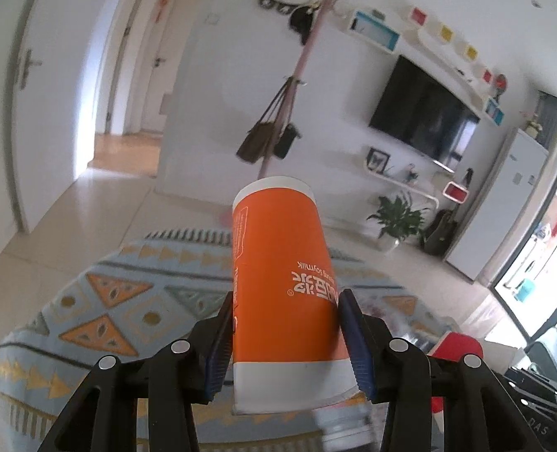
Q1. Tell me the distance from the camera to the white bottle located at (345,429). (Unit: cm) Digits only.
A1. 15.1

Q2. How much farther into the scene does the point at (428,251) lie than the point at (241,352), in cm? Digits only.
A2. 227.6

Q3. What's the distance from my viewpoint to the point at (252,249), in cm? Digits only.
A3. 12.0

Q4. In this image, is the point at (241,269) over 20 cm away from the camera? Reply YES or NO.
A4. NO.

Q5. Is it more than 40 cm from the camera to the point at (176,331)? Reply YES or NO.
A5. NO.

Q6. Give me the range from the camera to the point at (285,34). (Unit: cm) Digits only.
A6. 126.3

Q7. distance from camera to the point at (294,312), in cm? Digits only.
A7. 9.7

